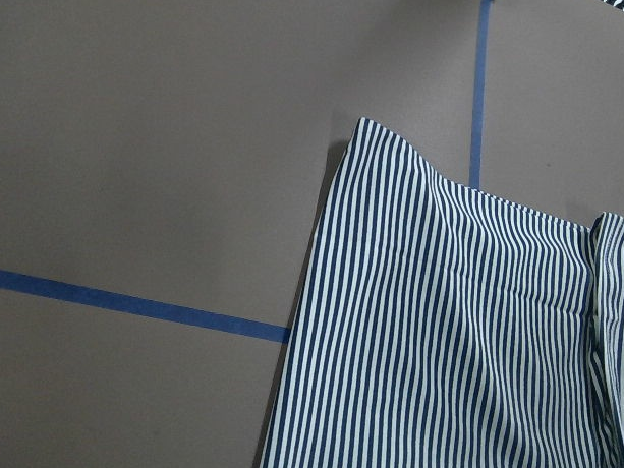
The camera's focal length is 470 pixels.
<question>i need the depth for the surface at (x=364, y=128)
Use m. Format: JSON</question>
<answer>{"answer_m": 0.348}</answer>
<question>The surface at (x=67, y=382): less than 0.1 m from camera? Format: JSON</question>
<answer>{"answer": false}</answer>
